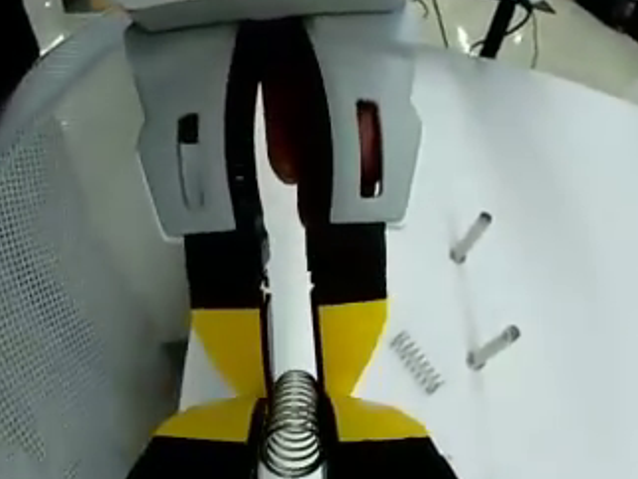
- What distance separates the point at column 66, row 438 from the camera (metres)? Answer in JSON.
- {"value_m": 0.204}
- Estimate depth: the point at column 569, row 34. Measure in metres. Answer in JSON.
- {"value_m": 2.871}
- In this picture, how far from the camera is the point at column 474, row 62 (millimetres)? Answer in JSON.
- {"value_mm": 582}
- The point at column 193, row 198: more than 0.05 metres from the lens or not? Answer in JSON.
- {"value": true}
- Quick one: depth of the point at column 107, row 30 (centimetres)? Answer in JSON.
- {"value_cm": 24.3}
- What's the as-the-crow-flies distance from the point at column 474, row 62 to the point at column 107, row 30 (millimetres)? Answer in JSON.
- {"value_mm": 535}
